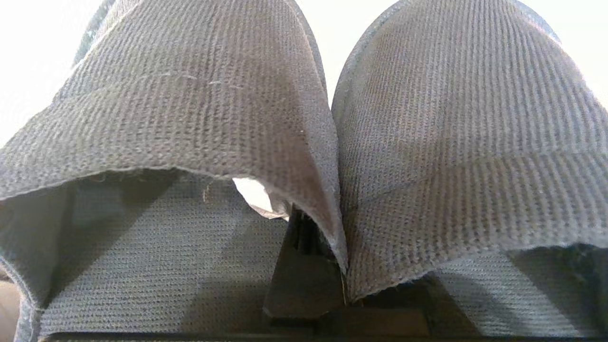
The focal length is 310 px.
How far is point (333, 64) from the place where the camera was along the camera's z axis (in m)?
0.41
